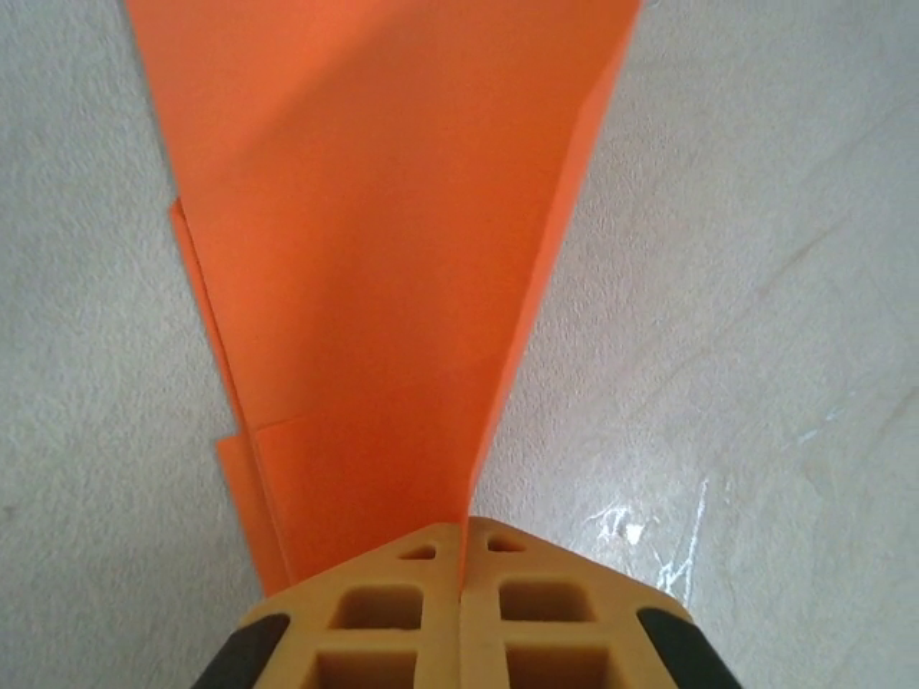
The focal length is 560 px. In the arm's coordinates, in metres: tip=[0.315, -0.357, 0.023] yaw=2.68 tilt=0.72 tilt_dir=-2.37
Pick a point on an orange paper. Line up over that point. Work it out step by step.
Orange paper: at (378, 157)
Spot straight below the gripper: (451, 541)
Error right in the picture ≈ -0.016 m
Error up in the picture ≈ 0.070 m
Picture right, in the arm's axes = (cos(yaw), sin(yaw)) = (cos(2.68), sin(2.68)) = (-0.895, 0.445)
Picture up, in the arm's axes = (-sin(yaw), cos(yaw)) = (-0.445, -0.895)
Move = error right × picture right + error up × picture up = -0.016 × (-0.895, 0.445) + 0.070 × (-0.445, -0.895) = (-0.017, -0.070) m
Goal = tip + move = (0.315, -0.357) + (-0.017, -0.070) = (0.298, -0.427) m
Distance to move = √((-0.017)² + (-0.070)²) = 0.072 m
Lined up to begin with (within 0.02 m)? 0.072 ≥ 0.02, so no
